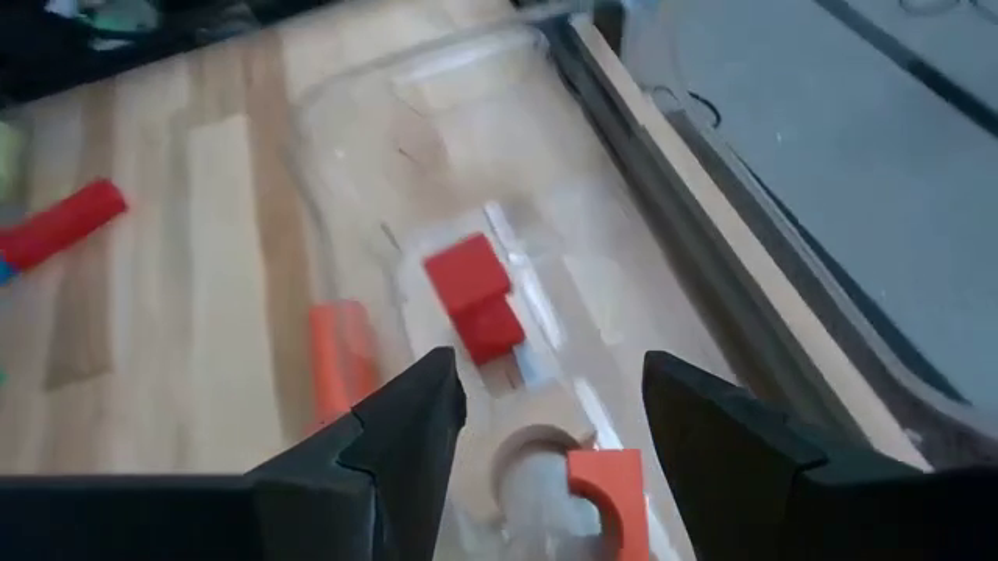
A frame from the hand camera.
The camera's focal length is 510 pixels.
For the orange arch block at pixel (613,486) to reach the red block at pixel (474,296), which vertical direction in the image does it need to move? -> up
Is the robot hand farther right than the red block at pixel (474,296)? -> yes
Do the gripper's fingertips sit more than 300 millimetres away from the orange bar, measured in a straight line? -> no
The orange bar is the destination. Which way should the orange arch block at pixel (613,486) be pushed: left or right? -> left
